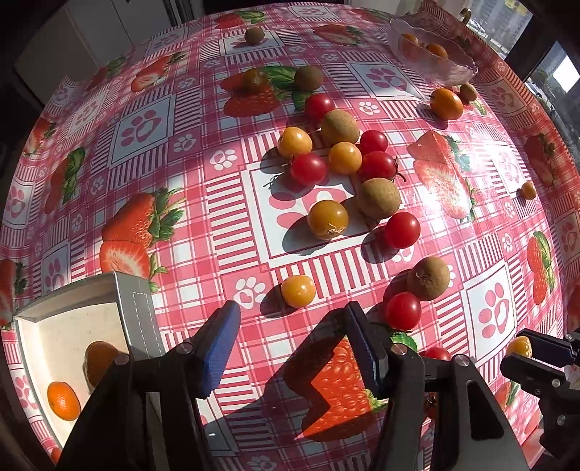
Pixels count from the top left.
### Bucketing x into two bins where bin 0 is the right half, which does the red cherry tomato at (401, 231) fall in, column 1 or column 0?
column 0

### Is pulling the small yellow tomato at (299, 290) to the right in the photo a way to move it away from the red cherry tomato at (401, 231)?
no

